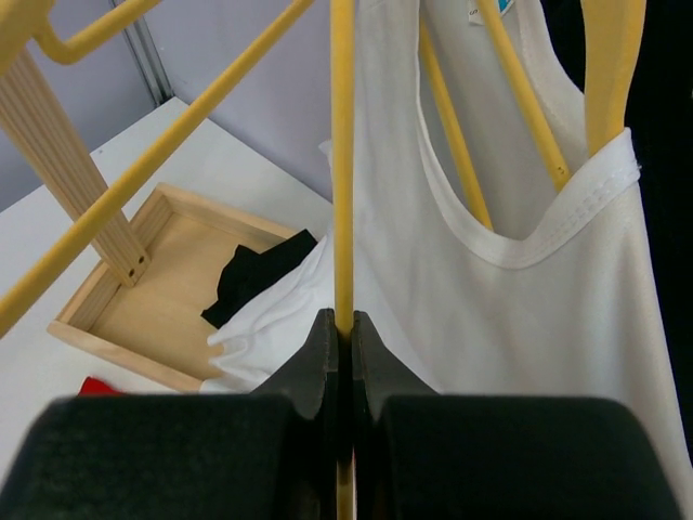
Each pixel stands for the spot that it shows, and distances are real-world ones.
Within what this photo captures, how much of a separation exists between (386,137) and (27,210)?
57.9 cm

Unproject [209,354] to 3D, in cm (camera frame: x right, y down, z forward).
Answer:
(-17.7, 11.3, 53.0)

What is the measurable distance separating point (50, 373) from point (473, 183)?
0.55m

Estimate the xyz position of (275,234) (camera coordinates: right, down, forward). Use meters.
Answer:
(-0.100, -0.040, 0.567)

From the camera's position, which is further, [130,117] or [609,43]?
[130,117]

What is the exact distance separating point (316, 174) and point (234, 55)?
7.64 inches

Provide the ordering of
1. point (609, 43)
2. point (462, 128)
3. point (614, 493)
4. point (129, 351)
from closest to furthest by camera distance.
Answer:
point (614, 493)
point (609, 43)
point (462, 128)
point (129, 351)

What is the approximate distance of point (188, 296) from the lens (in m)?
0.56

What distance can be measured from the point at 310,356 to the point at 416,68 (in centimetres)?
23.1

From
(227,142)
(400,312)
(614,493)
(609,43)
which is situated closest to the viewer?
(614,493)

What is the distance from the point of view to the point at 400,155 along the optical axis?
1.014ft

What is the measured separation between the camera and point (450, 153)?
0.844 ft

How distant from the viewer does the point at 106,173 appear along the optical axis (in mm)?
656

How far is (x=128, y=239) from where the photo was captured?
0.52 meters

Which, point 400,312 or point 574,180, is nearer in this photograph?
point 574,180

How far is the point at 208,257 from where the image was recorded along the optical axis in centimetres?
59.3

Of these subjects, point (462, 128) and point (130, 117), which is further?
point (130, 117)

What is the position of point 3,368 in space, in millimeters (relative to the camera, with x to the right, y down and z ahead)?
(-422, 127, 510)

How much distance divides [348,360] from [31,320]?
0.60 metres

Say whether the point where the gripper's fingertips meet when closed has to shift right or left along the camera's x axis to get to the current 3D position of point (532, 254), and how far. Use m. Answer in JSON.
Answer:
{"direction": "right", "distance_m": 0.076}

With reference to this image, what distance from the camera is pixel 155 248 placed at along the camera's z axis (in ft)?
1.95

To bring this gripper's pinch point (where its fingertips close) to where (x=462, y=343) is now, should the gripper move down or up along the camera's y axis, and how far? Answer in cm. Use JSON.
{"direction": "down", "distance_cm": 2.7}

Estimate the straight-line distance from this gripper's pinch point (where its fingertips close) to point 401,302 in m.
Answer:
0.18

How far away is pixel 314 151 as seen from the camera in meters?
0.60

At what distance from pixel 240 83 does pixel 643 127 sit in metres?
0.53

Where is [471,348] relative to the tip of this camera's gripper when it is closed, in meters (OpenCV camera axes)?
(0.070, 0.028, 0.089)

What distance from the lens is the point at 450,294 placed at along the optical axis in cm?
25.4
